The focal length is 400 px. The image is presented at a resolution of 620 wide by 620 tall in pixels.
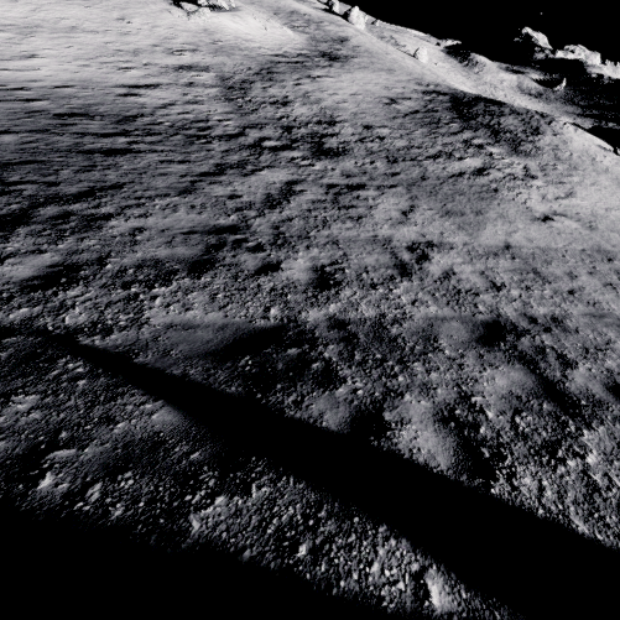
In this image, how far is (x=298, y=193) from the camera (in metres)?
11.8

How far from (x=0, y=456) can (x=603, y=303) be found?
10954mm

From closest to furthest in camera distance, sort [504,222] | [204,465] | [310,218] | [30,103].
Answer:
[204,465], [310,218], [504,222], [30,103]

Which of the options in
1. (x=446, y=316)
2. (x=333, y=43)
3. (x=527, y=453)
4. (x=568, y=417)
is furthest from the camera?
(x=333, y=43)

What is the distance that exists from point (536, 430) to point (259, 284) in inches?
178

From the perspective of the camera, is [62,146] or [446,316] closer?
[446,316]

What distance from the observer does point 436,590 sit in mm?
2456

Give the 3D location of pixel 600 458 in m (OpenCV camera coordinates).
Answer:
(3.08, 1.57, 4.01)

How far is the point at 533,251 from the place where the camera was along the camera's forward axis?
37.1 ft

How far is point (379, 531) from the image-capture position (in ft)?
9.08

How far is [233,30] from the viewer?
114ft

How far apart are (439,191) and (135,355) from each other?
1349cm

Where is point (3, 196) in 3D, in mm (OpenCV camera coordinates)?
(-6130, -2293, 8367)

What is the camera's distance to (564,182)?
62.6 ft

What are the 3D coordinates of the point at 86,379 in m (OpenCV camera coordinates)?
(-2.17, 0.67, 4.04)

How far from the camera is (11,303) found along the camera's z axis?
204 inches

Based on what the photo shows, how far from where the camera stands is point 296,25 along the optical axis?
163ft

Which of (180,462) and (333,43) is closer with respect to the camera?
(180,462)

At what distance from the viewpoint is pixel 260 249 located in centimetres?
801

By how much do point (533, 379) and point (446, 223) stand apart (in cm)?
769

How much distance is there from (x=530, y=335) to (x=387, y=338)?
2.88 metres

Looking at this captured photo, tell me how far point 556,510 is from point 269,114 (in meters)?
21.4

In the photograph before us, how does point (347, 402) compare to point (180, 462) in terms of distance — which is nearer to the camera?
point (180, 462)
